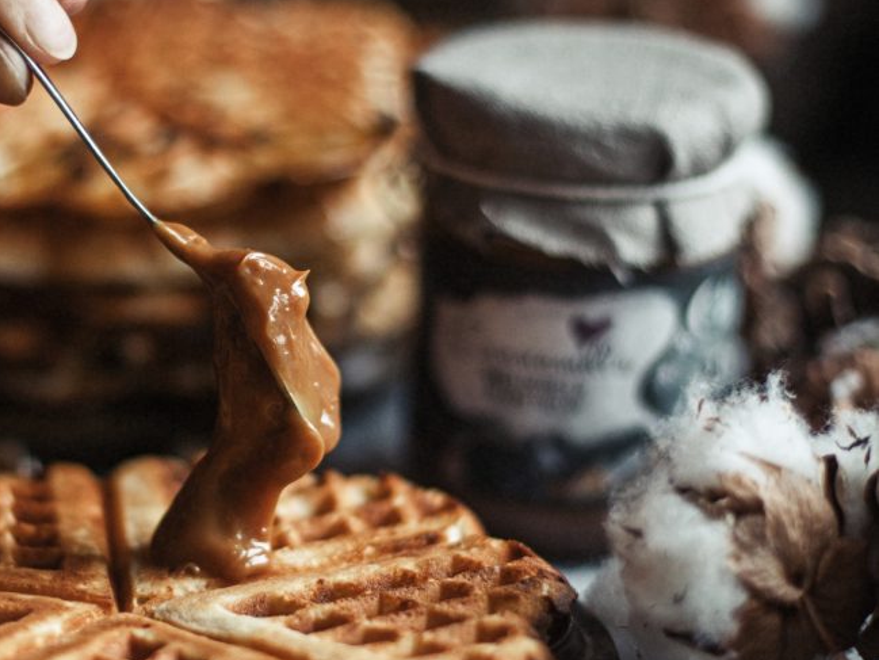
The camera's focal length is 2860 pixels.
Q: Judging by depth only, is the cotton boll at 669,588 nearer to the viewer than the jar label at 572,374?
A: yes
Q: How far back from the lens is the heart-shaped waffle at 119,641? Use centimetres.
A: about 55 cm
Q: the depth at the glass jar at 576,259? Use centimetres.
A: about 62 cm
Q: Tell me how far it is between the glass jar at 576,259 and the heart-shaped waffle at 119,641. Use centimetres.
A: about 14 cm
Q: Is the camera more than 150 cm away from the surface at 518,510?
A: no
